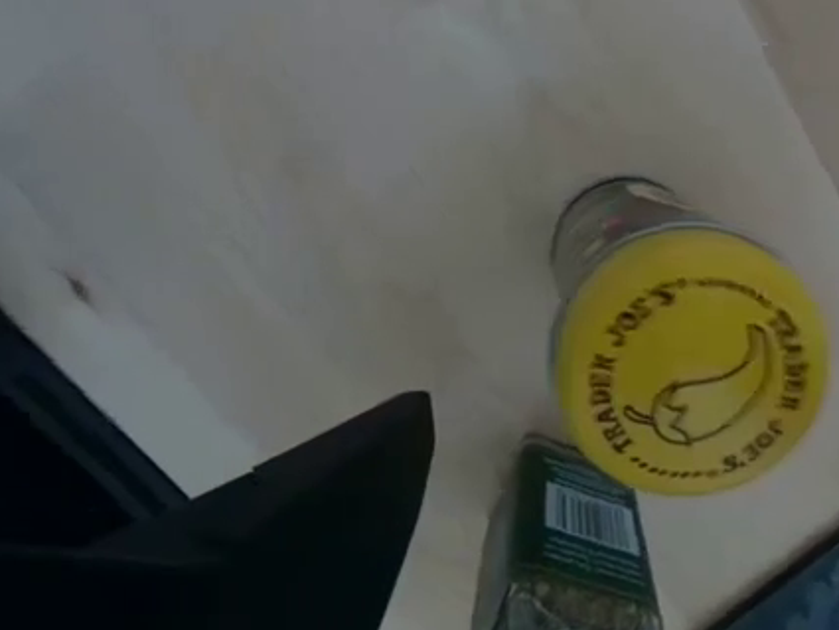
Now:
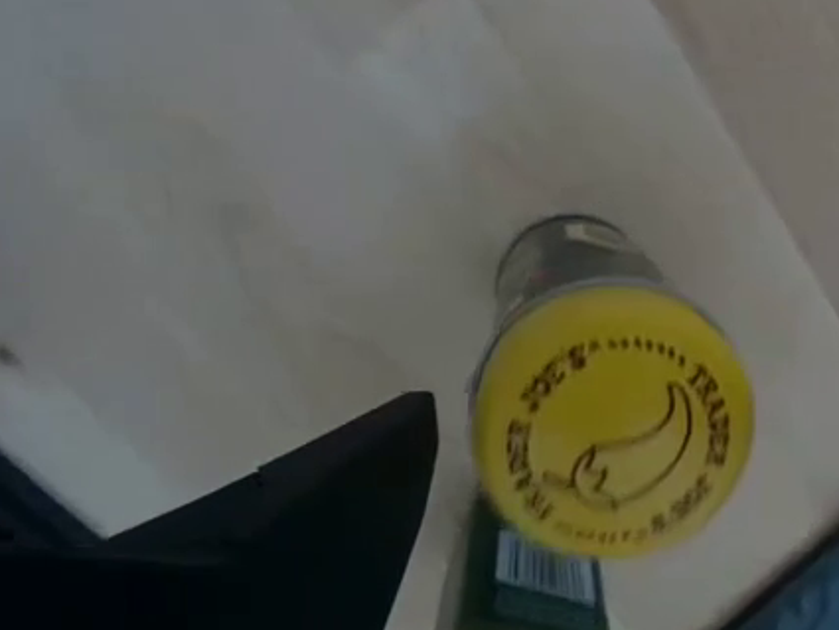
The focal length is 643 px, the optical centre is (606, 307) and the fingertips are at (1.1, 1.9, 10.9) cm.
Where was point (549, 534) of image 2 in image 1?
[624, 468]
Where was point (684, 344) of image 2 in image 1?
[766, 288]
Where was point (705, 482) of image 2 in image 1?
[777, 427]
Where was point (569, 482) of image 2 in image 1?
[648, 417]
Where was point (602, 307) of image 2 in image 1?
[688, 248]
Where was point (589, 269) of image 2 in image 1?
[665, 219]
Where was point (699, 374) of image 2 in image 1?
[779, 318]
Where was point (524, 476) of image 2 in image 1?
[605, 410]
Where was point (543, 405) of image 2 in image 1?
[629, 340]
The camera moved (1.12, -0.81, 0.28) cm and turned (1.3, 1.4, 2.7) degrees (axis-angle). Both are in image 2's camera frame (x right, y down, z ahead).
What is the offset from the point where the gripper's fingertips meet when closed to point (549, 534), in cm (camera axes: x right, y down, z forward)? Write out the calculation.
In image 1: (624, 468)
Lens distortion: small
Corrected for the turn = (624, 468) rotated by (-1.3, -1.4, -2.7) degrees = (616, 483)
Disparity in x = 616 − 549 = 67 px
Pixels from centre = 616 − 606 = 10 px
Depth = (focal length × move right − pixels from centre × move ahead) / disparity = (643 × 1.12 − 10 × 0.28) / 67 = (720.16 − 2.8) / 67 = 717.36 / 67 = 10.7 cm
Right of the camera = (x − centre x) × depth / focal length = (549 − 606) × 10.7 / 643 = -0.9 cm
Down from the camera = (y − centre y) × depth / focal length = (534 − 307) × 10.7 / 643 = 3.8 cm
From the fingertips = (right, down, depth) − fingertips = (-0.9, 3.8, 10.7) − (1.1, 1.9, 10.9) = (-2.0, 1.9, -0.2) cm
Between the fingers? maybe
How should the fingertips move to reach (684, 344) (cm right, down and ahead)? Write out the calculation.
In image 1: (766, 288)
Lens distortion: small
Corrected for the turn = (766, 288) rotated by (-1.3, -1.4, -2.7) degrees = (749, 296)
Disparity in x = 749 − 684 = 65 px
Pixels from centre = 749 − 606 = 143 px
Depth = (focal length × move right − pixels from centre × move ahead) / disparity = (643 × 1.12 − 143 × 0.28) / 65 = (720.16 − 40.04) / 65 = 680.12 / 65 = 10.5 cm
Right of the camera = (x − centre x) × depth / focal length = (684 − 606) × 10.5 / 643 = 1.3 cm
Down from the camera = (y − centre y) × depth / focal length = (344 − 307) × 10.5 / 643 = 0.6 cm
From the fingertips = (right, down, depth) − fingertips = (1.3, 0.6, 10.5) − (1.1, 1.9, 10.9) = (0.2, -1.3, -0.4) cm
Between the fingers? maybe
